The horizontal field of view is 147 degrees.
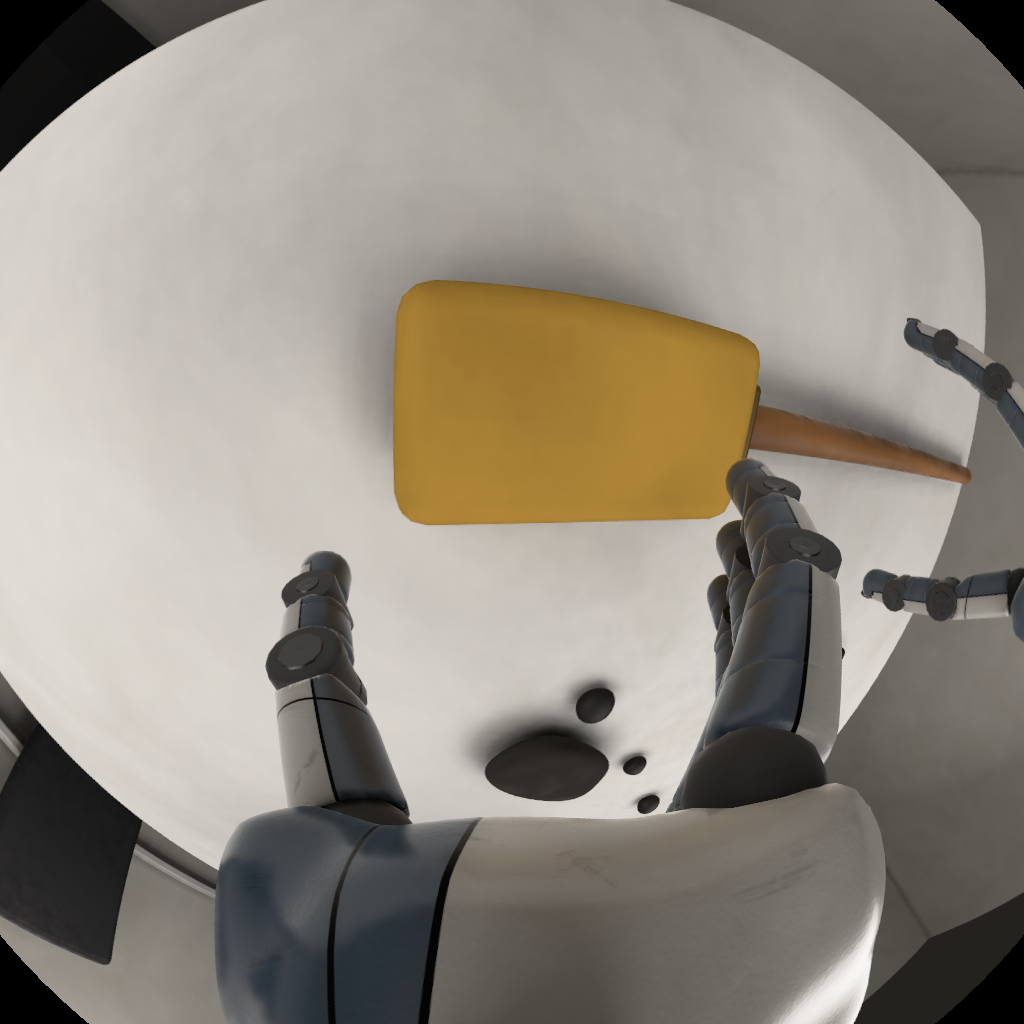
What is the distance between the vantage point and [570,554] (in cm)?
29.7

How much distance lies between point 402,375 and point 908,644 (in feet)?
10.423

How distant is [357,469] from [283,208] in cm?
17.6

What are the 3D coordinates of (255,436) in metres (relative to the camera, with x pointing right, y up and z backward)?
(-0.164, 0.048, -0.217)

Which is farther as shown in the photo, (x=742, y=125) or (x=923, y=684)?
(x=923, y=684)

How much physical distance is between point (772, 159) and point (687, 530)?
1.094 feet

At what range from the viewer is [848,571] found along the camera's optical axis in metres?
0.403

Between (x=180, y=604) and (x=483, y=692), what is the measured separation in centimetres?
28.6

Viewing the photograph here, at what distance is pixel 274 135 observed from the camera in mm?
136

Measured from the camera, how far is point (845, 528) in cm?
36.4

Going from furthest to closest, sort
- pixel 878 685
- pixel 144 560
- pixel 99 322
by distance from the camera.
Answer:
1. pixel 878 685
2. pixel 144 560
3. pixel 99 322

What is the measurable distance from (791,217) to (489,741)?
22.78 inches

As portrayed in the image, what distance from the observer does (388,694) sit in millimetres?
327

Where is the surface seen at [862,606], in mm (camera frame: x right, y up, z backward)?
(567, -153, -460)

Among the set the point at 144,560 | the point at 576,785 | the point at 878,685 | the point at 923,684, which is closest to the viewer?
the point at 144,560

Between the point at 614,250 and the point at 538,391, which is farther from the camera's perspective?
the point at 614,250

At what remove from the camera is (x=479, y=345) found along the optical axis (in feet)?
0.477

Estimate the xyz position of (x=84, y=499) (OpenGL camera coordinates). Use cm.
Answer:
(-35.6, 1.0, -19.6)

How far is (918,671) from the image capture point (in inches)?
58.67

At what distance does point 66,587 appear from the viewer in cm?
21.7

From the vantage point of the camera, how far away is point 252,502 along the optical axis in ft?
0.768

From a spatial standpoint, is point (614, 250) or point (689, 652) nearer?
point (614, 250)

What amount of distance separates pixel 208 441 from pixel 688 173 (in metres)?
0.376
